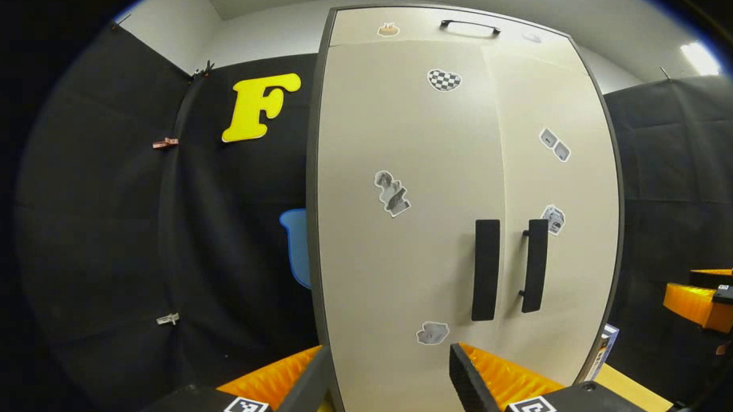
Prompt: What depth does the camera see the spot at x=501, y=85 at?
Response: Approx. 32.0 cm

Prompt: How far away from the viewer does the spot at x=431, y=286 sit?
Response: Approx. 31.7 cm

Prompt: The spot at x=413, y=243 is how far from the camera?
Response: Approx. 32.3 cm

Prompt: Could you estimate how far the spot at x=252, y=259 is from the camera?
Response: Approx. 83.8 cm

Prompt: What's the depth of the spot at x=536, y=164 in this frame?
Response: Approx. 30.6 cm

